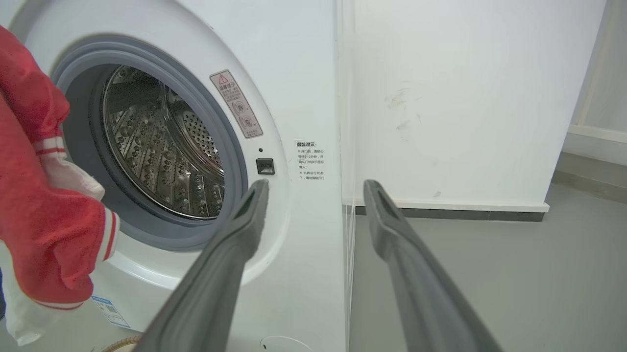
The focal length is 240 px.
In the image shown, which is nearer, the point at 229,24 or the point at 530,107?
the point at 229,24

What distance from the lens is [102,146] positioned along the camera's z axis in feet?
1.49

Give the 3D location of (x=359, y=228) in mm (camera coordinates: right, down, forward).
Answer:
(179, 208, 912)

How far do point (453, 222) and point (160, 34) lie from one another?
1021 mm

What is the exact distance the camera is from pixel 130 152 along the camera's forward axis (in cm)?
62.2

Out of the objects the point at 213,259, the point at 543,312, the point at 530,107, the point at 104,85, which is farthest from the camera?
the point at 530,107

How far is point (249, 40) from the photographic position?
236 millimetres

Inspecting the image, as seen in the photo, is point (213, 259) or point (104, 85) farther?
point (104, 85)

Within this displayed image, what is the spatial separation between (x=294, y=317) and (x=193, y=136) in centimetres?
62.0

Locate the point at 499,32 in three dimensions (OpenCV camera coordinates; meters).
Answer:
(0.532, -0.400, 0.657)

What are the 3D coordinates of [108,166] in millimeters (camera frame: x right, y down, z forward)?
(-399, -14, 463)

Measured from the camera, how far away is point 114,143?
48.1 centimetres

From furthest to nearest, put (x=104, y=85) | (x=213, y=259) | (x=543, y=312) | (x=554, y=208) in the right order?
(x=554, y=208) → (x=543, y=312) → (x=104, y=85) → (x=213, y=259)

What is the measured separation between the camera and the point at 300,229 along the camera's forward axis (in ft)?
1.07

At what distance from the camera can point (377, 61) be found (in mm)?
767

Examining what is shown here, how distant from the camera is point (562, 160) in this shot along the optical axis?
113.6 cm

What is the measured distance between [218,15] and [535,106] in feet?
2.99

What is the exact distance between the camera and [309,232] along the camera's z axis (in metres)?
0.33

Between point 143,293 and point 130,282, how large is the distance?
35 mm

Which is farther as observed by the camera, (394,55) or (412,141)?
(412,141)

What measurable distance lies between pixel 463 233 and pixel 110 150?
1051 millimetres

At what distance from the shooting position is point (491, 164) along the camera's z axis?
80.9 centimetres

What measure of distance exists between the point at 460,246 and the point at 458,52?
2.030 feet
